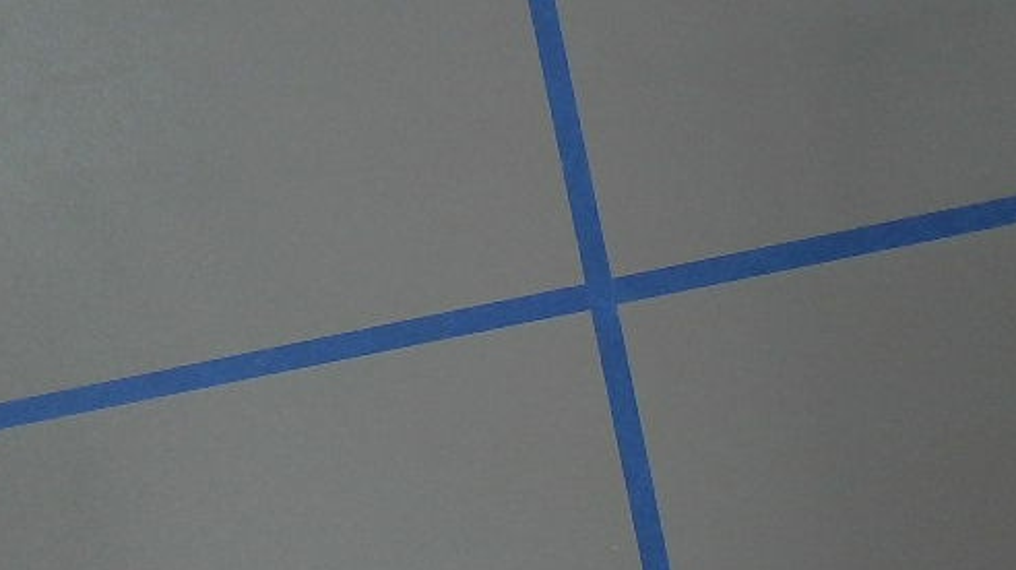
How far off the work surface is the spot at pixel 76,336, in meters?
0.000 m
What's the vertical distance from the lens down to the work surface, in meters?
0.361 m
